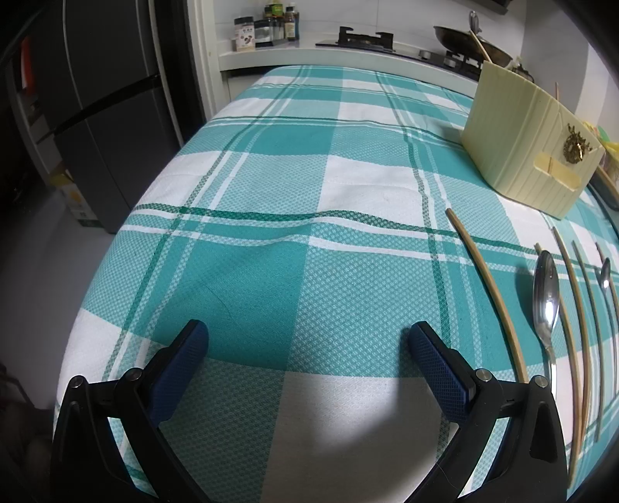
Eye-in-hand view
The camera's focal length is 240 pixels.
1. Range to the spot at pixel column 364, row 274?
12.7 centimetres
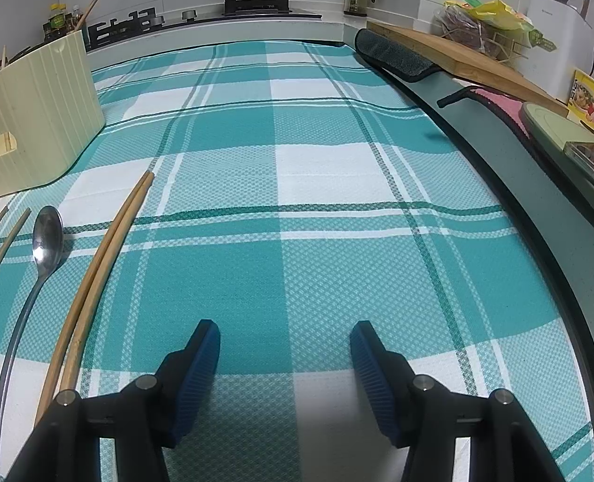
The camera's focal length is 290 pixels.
2. Range to the spot at pixel column 166, row 162?
20.3 centimetres
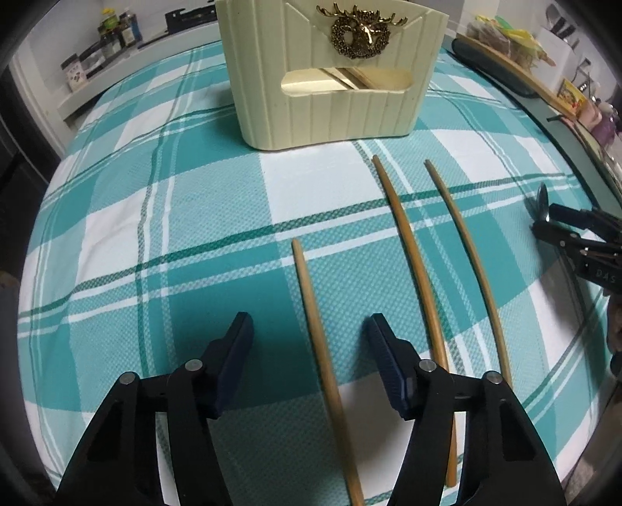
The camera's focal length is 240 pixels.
3. Range to the spot at pixel column 226, row 318?
12.1 centimetres
